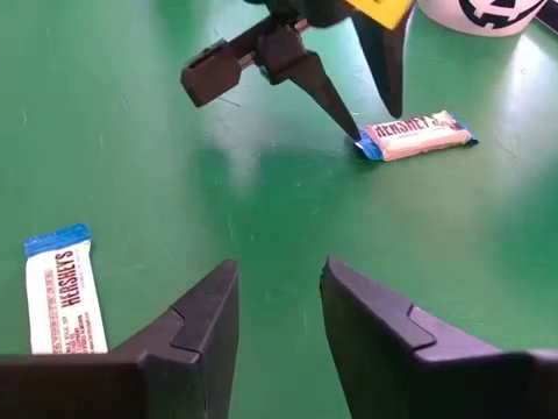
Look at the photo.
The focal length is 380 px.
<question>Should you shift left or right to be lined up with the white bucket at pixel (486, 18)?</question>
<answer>Right</answer>
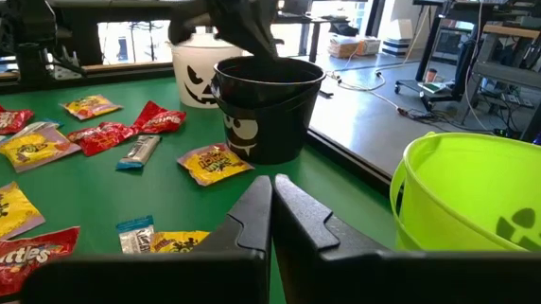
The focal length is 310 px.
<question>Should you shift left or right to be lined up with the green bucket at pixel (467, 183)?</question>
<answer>Right</answer>
